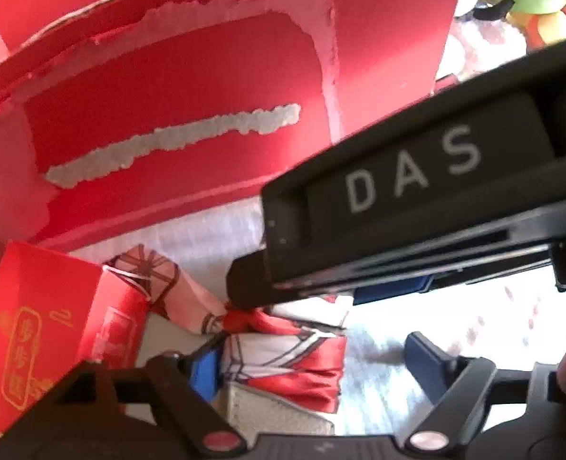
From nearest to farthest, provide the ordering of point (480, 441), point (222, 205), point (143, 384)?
point (480, 441) → point (143, 384) → point (222, 205)

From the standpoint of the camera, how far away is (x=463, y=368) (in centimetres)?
9.4

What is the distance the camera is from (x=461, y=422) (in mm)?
59

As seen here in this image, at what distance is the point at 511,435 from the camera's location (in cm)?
5.0

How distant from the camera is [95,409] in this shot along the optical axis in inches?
2.56

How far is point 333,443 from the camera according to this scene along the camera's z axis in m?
0.058

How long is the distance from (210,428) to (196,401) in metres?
0.012

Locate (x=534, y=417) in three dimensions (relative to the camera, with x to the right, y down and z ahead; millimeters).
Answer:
(52, 39, 53)

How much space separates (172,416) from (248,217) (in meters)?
0.102

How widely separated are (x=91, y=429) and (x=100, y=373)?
3.2 cm

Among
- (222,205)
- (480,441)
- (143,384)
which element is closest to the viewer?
(480,441)

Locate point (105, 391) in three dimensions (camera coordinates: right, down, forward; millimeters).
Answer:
(-47, 40, 76)

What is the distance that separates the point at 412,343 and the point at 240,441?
83 millimetres

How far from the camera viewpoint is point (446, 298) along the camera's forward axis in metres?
0.136

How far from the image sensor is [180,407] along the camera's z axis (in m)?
0.072

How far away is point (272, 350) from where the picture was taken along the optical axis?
0.123 meters

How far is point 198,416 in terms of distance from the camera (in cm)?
6.9

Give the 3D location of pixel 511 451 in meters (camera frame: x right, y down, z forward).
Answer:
(0.041, 0.040, 0.045)

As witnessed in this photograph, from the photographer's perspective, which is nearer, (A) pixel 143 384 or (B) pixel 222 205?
(A) pixel 143 384

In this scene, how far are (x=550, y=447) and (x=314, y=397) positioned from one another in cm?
8.6

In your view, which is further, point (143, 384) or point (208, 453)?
point (143, 384)
